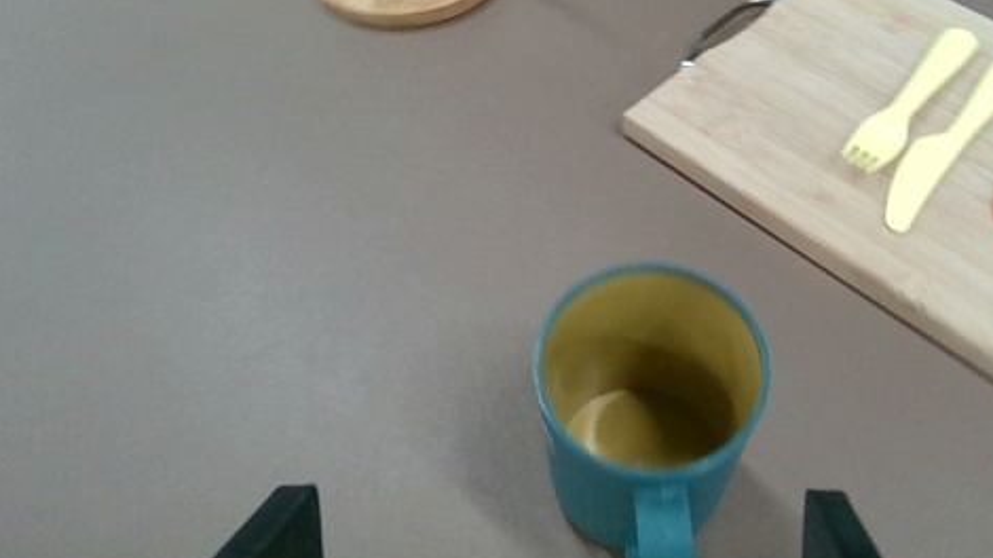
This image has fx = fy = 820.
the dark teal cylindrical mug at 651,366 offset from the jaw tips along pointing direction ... 7.7 inches
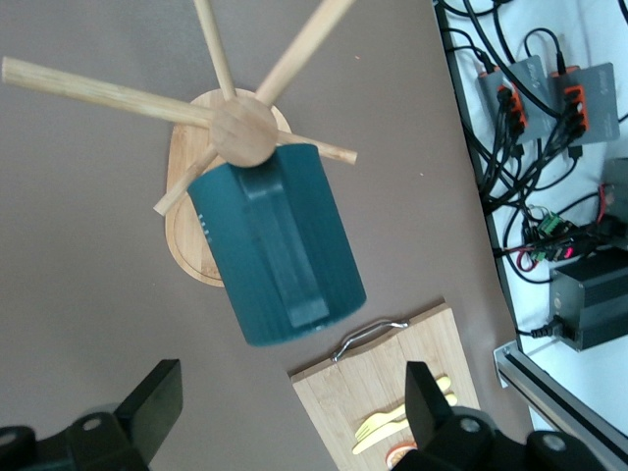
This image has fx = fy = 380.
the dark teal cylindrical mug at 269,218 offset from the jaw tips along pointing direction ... 0.7 inches
